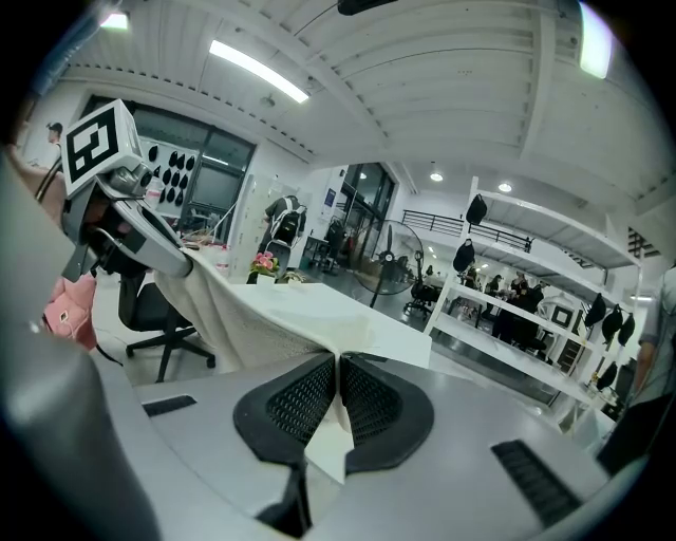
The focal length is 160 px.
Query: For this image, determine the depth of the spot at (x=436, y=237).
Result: 636.8 cm.
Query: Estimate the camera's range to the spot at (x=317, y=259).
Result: 436.0 cm.
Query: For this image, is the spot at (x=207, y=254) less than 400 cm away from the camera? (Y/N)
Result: Y.
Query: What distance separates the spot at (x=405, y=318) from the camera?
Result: 230.0 cm.
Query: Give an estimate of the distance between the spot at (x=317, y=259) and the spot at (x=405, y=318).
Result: 282.9 cm.
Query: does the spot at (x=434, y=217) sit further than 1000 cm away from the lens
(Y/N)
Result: N.
